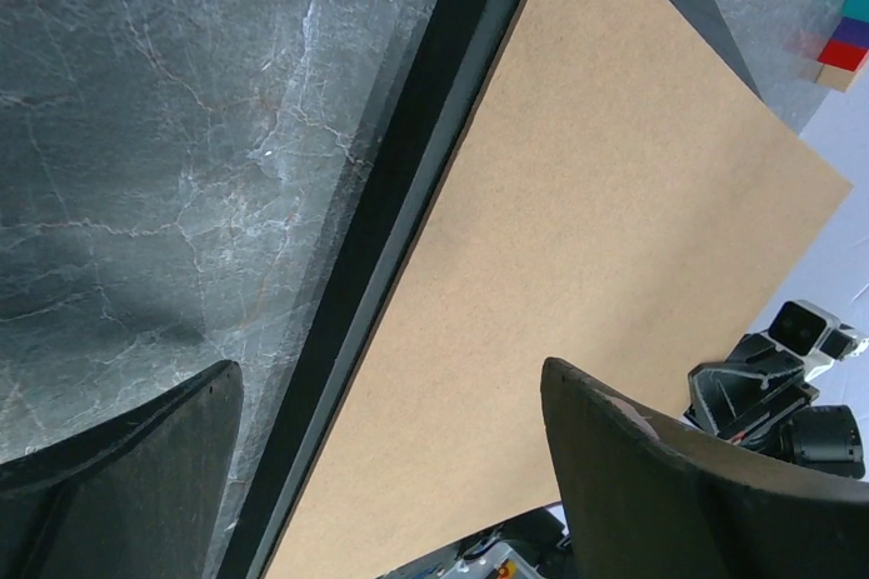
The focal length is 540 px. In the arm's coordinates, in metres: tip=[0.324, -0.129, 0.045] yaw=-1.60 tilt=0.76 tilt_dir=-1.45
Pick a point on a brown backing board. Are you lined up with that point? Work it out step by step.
Brown backing board: pixel (635, 205)
Spot straight below the gripper: (305, 298)
Gap right in the picture ≈ 0.166 m
Gap up in the picture ≈ -0.029 m (as if seen from straight overhead; perspective puts the point's pixel above the landing spot)
Picture right, in the arm's axes = (cos(yaw), sin(yaw)) = (cos(-1.60), sin(-1.60)) = (-0.029, -1.000)
Picture up, in the arm's axes = (-sin(yaw), cos(yaw)) = (1.000, -0.029)
Move = gap right × picture right + gap up × picture up = 0.166 × (-0.029, -1.000) + (-0.029) × (1.000, -0.029) = (-0.034, -0.165) m
Goal = tip + move = (0.324, -0.129) + (-0.034, -0.165) = (0.290, -0.294) m
Length of the move = √((-0.034)² + (-0.165)²) = 0.168 m
Lined up (within 0.02 m)? 0.168 ≥ 0.02, so no
